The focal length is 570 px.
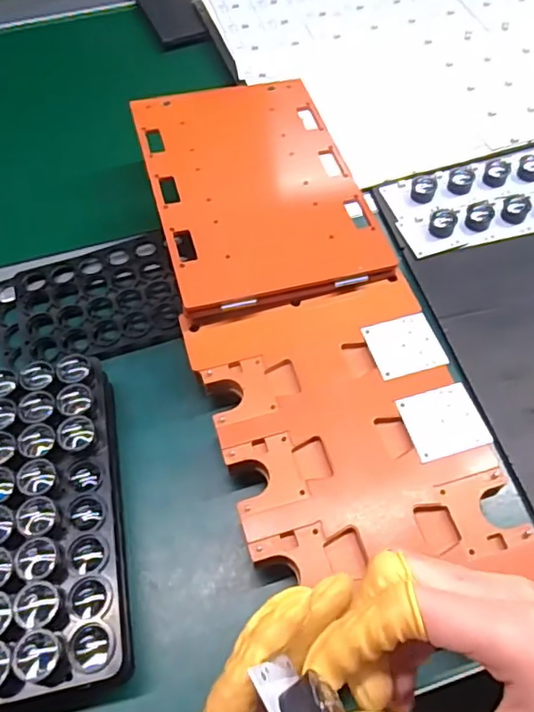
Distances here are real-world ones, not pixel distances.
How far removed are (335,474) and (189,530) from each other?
0.101 m

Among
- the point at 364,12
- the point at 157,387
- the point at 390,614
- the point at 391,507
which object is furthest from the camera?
the point at 364,12

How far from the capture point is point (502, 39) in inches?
24.60

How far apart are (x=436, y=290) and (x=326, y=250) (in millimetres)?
101

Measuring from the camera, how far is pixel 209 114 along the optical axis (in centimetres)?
48.9

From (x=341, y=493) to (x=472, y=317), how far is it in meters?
0.184

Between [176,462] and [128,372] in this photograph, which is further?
[128,372]

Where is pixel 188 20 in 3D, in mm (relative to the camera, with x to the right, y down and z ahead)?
(-92, -394, 660)

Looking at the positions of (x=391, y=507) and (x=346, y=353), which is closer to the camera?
(x=391, y=507)

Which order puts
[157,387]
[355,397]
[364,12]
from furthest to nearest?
[364,12] > [157,387] > [355,397]

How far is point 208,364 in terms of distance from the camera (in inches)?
15.32

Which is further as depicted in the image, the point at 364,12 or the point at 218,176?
the point at 364,12

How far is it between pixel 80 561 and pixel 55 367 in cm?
12.5

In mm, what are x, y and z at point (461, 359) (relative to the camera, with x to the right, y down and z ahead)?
(142, 3, 416)

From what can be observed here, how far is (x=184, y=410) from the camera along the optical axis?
41.6 cm

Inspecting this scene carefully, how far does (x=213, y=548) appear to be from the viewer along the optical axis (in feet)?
1.175

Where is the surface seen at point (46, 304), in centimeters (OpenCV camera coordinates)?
(-17.5, -4.1, 44.9)

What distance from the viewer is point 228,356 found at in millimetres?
394

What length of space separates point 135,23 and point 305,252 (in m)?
0.523

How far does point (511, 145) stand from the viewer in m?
0.539

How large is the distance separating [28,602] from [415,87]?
1.894 ft

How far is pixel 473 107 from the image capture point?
1.862 ft

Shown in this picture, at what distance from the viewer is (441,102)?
0.575m
